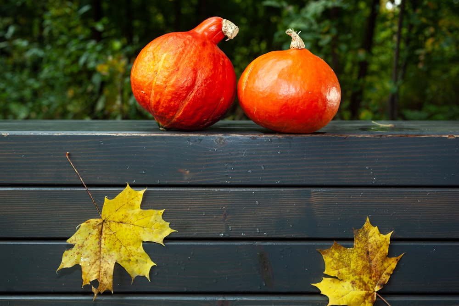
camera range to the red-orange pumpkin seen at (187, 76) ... 93.2 centimetres.
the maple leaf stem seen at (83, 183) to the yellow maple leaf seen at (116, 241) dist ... 10.3 centimetres.
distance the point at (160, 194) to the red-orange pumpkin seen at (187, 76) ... 18.6 centimetres.
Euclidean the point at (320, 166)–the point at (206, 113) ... 19.6 centimetres.
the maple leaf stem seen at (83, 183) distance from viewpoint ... 95.3 centimetres.
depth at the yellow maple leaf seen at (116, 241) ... 94.6 centimetres.
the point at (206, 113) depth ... 96.4 centimetres.
